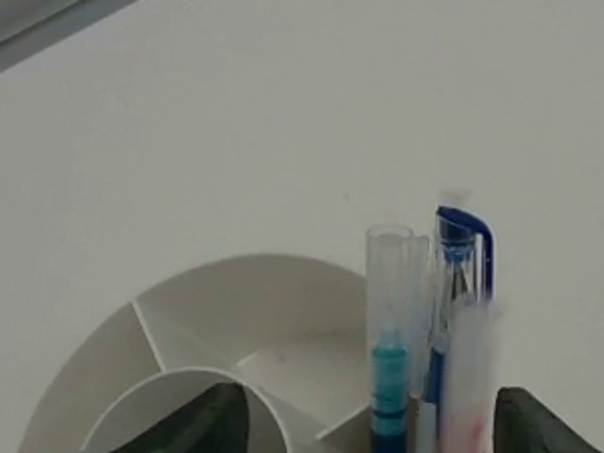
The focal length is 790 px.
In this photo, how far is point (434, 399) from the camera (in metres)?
0.188

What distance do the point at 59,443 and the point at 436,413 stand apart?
0.132m

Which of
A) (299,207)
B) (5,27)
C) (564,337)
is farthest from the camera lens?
(5,27)

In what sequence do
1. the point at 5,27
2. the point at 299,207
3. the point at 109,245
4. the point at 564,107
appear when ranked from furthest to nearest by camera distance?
the point at 5,27
the point at 109,245
the point at 299,207
the point at 564,107

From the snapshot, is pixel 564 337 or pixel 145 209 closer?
pixel 564 337

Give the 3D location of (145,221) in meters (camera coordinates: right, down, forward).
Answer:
(-0.074, -0.002, 0.389)

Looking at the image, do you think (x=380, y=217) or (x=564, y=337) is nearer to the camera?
(x=564, y=337)

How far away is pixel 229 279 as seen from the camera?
24.7cm

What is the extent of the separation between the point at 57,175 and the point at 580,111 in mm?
263

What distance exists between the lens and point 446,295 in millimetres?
176

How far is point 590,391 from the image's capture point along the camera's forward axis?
0.271 metres

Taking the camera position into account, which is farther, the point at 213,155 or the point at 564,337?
the point at 213,155

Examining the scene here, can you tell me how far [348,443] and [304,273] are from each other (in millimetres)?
58

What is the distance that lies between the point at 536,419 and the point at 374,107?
26.5 cm

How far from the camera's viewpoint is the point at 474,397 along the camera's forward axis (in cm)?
18.4

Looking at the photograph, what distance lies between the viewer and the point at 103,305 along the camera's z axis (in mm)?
375

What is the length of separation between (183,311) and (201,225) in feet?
0.411

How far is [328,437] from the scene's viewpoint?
202mm

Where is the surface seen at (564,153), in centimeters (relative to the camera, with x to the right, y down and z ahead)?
(10.9, -3.1, 31.9)

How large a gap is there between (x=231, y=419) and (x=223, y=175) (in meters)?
0.249

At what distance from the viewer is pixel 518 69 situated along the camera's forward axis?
34.7 cm

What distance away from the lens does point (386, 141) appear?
1.169 feet

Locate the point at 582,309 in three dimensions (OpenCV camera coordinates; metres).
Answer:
(0.106, 0.031, 0.286)
